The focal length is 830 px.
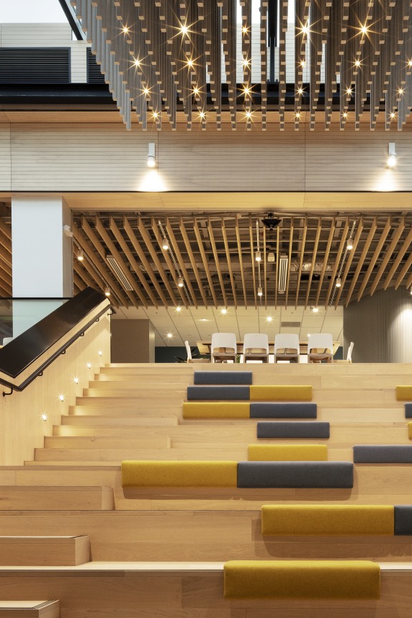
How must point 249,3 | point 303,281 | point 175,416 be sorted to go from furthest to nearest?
point 303,281, point 175,416, point 249,3

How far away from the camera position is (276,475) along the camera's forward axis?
4317mm

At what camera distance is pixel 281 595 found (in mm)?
3163

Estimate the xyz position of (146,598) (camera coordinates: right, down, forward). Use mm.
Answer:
(-217, 1085, 3252)

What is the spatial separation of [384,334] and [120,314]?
272 inches

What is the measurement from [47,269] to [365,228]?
4.76 meters

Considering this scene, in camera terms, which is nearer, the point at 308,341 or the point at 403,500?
the point at 403,500

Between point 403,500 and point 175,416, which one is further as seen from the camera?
point 175,416

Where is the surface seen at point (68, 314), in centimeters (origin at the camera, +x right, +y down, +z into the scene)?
(-115, 3, 721)

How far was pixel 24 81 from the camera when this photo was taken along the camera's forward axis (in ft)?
33.7

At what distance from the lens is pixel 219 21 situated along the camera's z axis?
5.50m

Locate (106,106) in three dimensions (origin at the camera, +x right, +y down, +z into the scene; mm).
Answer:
(-1176, -2437, 9975)

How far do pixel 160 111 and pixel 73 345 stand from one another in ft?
7.34

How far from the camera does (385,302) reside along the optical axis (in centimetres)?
1793

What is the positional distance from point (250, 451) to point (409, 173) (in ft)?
20.6

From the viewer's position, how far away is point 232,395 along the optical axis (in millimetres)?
6849

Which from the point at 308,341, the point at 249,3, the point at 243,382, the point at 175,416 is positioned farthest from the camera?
the point at 308,341

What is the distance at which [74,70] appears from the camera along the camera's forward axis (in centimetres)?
1036

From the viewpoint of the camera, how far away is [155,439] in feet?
17.7

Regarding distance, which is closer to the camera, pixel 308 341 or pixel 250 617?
pixel 250 617

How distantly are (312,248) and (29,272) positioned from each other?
5.20m

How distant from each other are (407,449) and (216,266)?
11.1 m

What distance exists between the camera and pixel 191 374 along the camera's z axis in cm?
768
